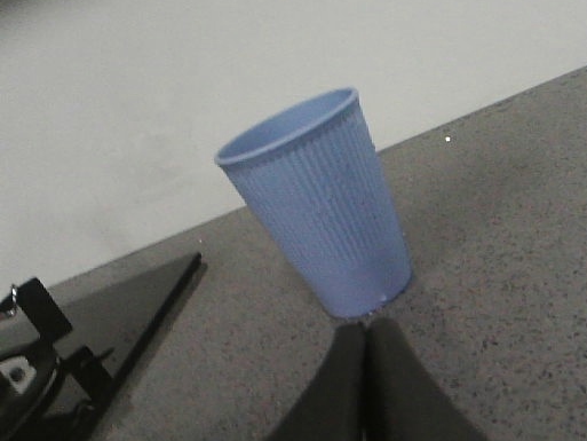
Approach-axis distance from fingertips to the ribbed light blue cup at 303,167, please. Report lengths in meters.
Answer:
0.153 m
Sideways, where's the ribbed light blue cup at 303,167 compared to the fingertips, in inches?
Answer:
left by 1.2 in
